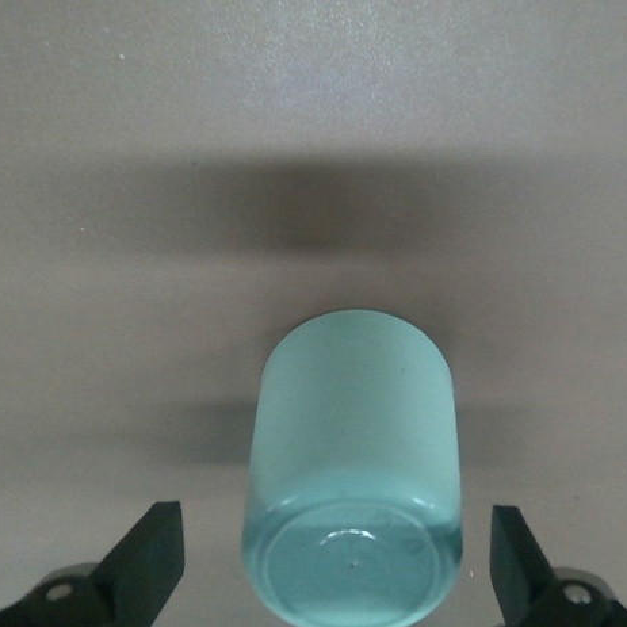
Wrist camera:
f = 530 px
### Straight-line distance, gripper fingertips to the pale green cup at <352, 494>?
4.9 cm, roughly.

